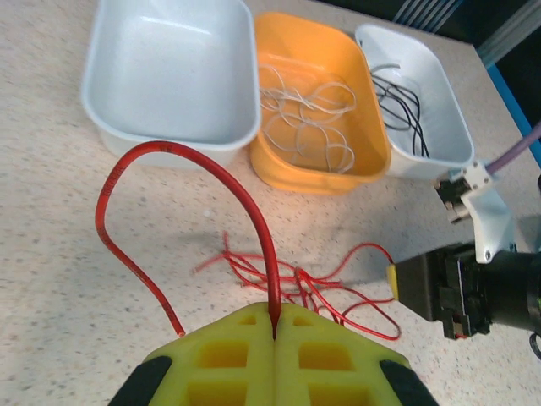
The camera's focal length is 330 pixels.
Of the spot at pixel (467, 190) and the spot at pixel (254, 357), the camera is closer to the spot at pixel (254, 357).
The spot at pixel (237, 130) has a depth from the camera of 376 millimetres.
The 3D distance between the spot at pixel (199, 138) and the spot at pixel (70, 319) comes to 216 millimetres.
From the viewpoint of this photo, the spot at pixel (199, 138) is 373 millimetres away.
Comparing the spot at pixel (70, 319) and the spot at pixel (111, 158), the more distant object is the spot at pixel (111, 158).
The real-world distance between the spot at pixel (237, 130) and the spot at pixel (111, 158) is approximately 136 millimetres.
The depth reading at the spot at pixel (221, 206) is 353 millimetres.
